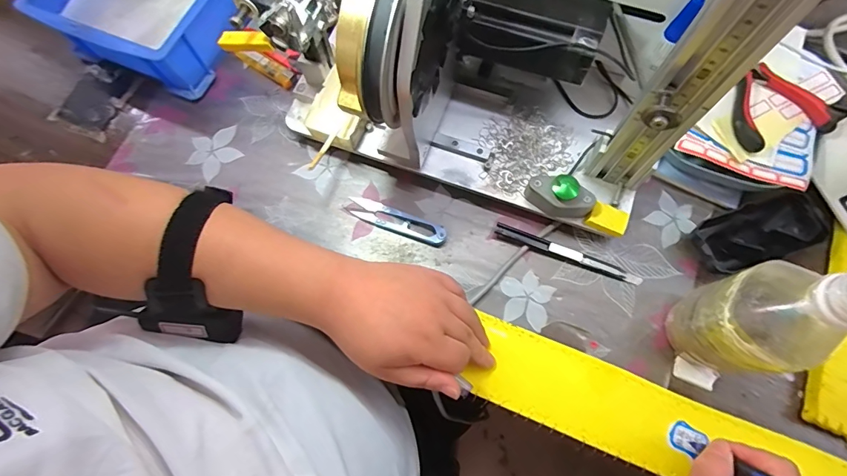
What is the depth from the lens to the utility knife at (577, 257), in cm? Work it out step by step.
Edge pixels: (494, 227), (641, 282)
Physical size parallel to the image plane ≈ 14.7 cm
Size in the image = √((641 − 494)² + (282 − 227)²) = 157 px
Focal length ≈ 430 px
Depth = focal length × physical size / size in the image = 430 × 14.7 / 157 = 40.3 cm
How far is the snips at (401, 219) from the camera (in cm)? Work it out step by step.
Edge pixels: (346, 205), (445, 243)
Physical size parallel to the image plane ≈ 10.4 cm
Size in the image = √((445 − 346)² + (243 − 205)²) = 106 px
Depth = focal length × physical size / size in the image = 430 × 10.4 / 106 = 42.2 cm
